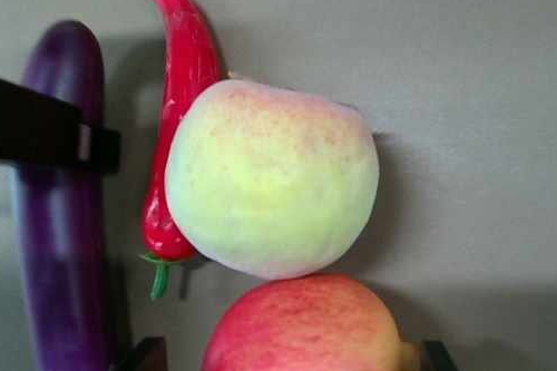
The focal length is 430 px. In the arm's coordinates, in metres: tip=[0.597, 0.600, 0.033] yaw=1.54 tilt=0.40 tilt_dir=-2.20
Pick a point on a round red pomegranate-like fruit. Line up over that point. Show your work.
Round red pomegranate-like fruit: at (306, 370)
Where the gripper would land: (297, 349)
Error right in the picture ~ 0.015 m
Error up in the picture ~ 0.001 m
Picture right, in the arm's axes = (cos(yaw), sin(yaw)) = (cos(1.54), sin(1.54)) = (0.031, 1.000)
Picture up, in the arm's axes = (-sin(yaw), cos(yaw)) = (-1.000, 0.031)
Move = error right * picture right + error up * picture up = 0.015 * (0.031, 1.000) + 0.001 * (-1.000, 0.031) = (-0.001, 0.015) m
Goal = tip + move = (0.597, 0.600) + (-0.001, 0.015) = (0.596, 0.615) m
Distance to move = sqrt((-0.001)**2 + 0.015**2) = 0.015 m
Lined up already (within 0.02 m)? 0.015 < 0.02, so yes
